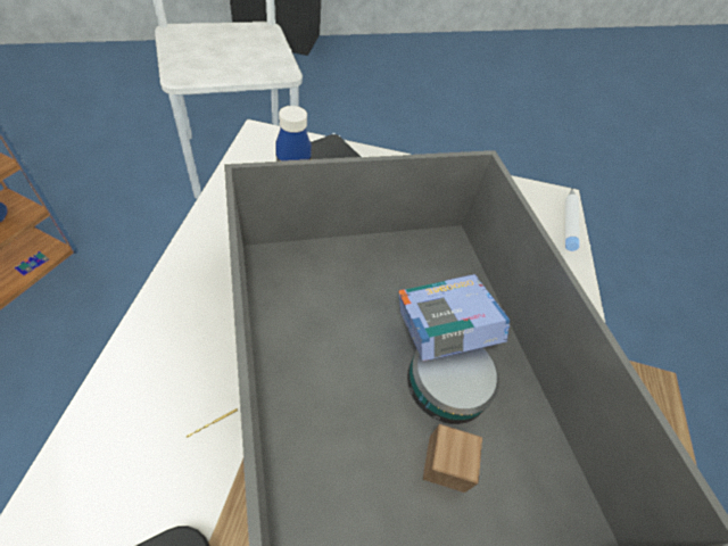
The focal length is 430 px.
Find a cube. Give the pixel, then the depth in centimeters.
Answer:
[453, 458], 36.1 centimeters

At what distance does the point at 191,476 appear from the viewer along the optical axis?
36.8 centimetres

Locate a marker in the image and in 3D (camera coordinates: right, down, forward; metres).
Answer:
(572,222), at (0.288, -0.070, 0.599)

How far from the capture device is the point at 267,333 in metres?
0.45

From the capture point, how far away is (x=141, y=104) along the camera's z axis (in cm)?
199.4

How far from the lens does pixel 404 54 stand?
102.33 inches

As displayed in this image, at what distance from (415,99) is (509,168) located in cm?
65.2

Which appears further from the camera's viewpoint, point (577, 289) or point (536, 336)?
point (536, 336)

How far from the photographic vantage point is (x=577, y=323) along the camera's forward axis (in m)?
0.39

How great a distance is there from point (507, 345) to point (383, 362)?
0.14 m

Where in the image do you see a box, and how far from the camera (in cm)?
(452, 316), 41.5 cm

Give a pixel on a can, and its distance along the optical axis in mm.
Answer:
(454, 385), 405 mm

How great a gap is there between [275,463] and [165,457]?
0.310ft

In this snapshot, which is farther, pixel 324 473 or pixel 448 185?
pixel 448 185

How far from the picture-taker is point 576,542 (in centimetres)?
36.9

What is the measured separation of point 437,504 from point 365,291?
227 millimetres

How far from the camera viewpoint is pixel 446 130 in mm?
2163

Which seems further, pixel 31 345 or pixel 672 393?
pixel 31 345

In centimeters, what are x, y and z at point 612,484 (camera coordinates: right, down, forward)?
(21.2, 18.0, 37.0)

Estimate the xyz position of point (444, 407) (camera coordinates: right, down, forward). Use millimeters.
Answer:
(73, 122, 393)

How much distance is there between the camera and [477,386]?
1.337 feet
